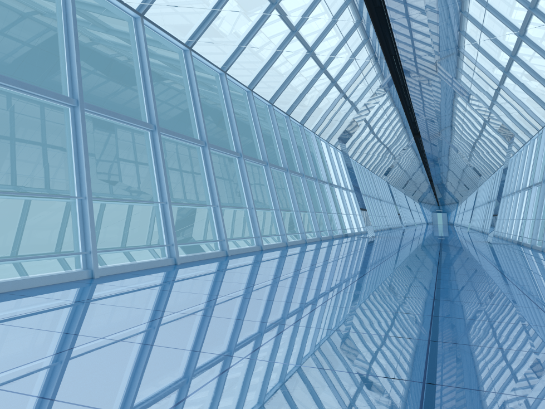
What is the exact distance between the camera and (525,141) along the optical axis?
64.1 feet

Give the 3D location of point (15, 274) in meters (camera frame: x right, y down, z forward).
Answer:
(-23.14, 5.98, 46.25)

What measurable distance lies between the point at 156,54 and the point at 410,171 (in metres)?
25.7

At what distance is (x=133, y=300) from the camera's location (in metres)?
4.88

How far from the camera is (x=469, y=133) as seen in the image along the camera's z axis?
17.5 m

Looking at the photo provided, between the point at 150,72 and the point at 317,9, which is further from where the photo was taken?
the point at 150,72

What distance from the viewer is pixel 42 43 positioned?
47314mm

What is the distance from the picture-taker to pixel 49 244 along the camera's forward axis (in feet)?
148

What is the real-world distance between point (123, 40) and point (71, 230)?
18120 mm

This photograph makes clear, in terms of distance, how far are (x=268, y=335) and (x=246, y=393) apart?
44.5 inches

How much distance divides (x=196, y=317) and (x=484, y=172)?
118 ft

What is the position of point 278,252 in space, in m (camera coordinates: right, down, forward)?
(0.14, 1.01, 11.37)

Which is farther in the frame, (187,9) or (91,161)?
(91,161)

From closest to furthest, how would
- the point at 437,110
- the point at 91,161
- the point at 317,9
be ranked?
the point at 317,9 → the point at 437,110 → the point at 91,161

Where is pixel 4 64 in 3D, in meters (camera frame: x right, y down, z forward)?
(-28.39, -14.22, 47.94)

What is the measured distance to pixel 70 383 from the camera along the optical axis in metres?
2.64

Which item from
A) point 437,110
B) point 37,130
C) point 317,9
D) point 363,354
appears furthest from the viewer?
point 37,130

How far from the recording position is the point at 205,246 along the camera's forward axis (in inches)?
1341

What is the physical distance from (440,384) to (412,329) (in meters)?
1.27

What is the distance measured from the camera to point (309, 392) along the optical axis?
263cm

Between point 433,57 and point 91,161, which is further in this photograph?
point 91,161

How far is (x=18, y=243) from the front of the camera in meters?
46.3

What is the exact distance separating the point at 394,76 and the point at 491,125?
841 cm
